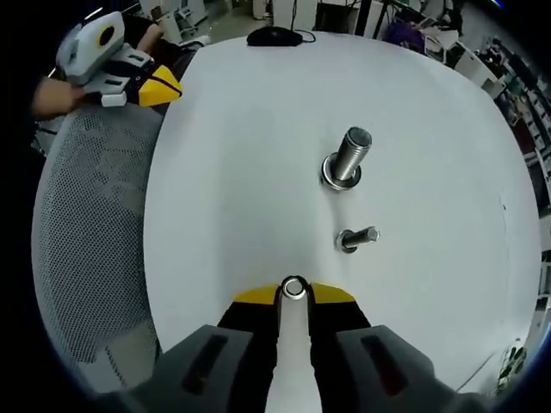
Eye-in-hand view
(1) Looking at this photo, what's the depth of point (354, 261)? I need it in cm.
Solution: About 14.8 centimeters.
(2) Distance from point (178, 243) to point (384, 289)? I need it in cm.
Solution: About 20.4 centimeters.
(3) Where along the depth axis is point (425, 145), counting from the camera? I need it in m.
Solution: About 0.181 meters.
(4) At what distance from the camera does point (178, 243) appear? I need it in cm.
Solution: About 15.7 centimeters.
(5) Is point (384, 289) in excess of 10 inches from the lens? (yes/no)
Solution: No.
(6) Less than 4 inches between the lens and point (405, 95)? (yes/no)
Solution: No.
